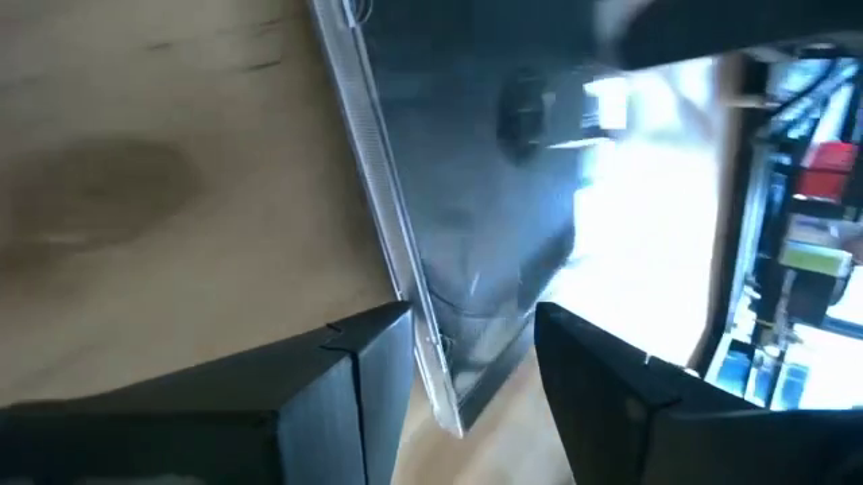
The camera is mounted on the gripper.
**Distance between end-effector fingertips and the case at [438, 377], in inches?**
1.2

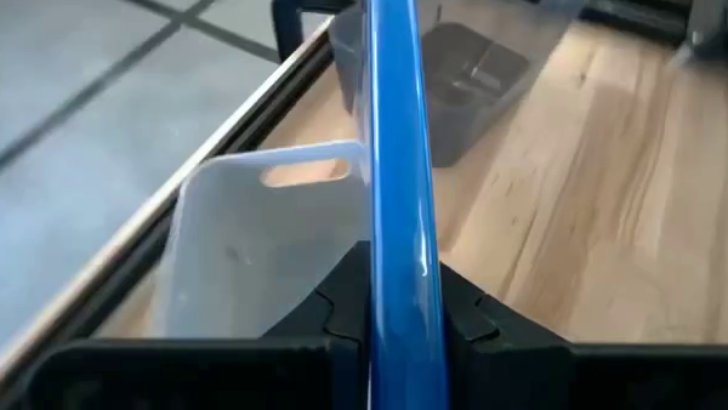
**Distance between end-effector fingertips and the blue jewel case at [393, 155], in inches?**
1.4

